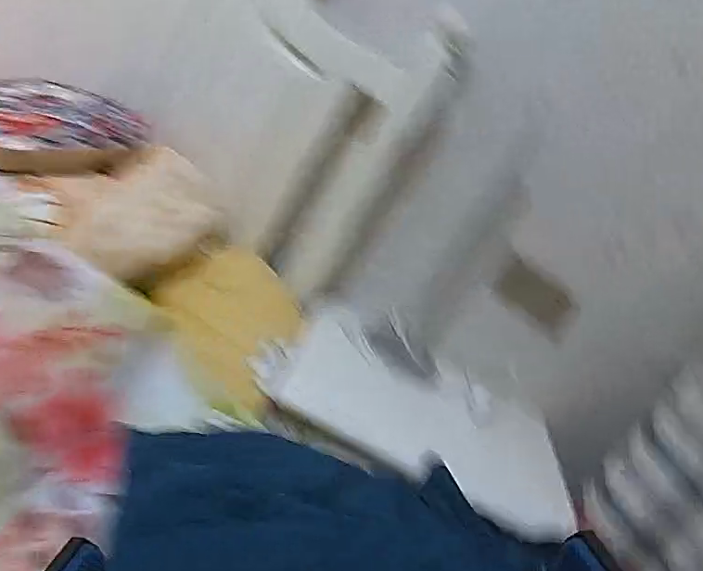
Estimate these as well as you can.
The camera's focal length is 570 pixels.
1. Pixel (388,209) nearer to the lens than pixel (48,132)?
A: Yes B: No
B
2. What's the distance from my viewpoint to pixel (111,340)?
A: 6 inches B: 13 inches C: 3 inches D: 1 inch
B
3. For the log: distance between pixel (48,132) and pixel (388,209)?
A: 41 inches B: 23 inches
B
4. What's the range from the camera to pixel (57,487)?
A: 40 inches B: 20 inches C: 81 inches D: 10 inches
D
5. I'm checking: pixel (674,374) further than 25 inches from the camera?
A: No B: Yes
B
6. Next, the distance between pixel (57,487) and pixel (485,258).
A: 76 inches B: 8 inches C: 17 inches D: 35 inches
D
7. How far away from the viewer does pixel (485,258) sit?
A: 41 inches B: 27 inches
A
